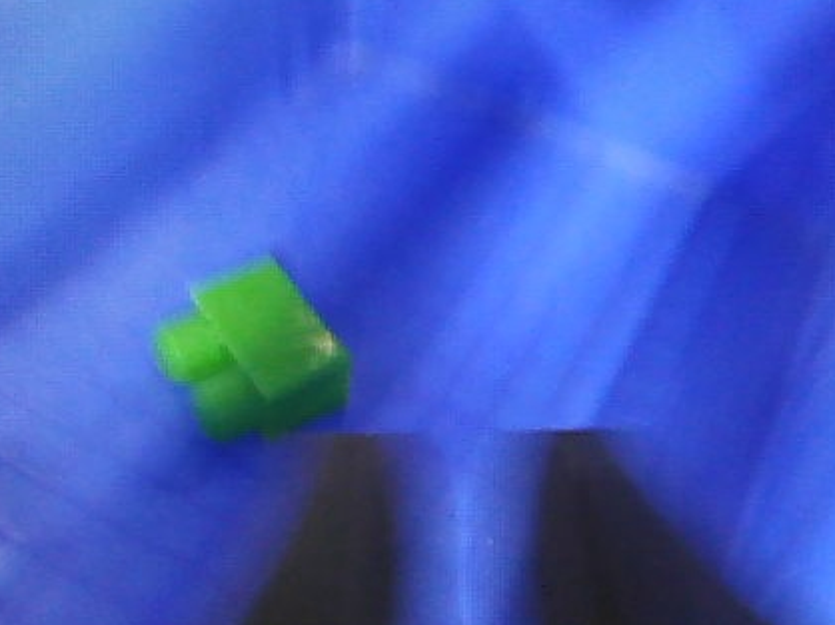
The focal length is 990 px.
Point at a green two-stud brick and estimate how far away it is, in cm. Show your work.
Location: (264, 366)
Edge pixels: (205, 286), (300, 427)
Size in pixels = √((300 − 205)² + (427 − 286)²) = 170 px
True size ≈ 6.9 cm
Distance from the camera = focal length × true size / size in pixels = 990 × 6.9 / 170 = 40.2 cm
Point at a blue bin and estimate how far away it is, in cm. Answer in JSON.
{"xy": [602, 126], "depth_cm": 55.9}
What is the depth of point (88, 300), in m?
0.427
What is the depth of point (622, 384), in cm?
43.9
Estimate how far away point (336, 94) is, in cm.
56.5
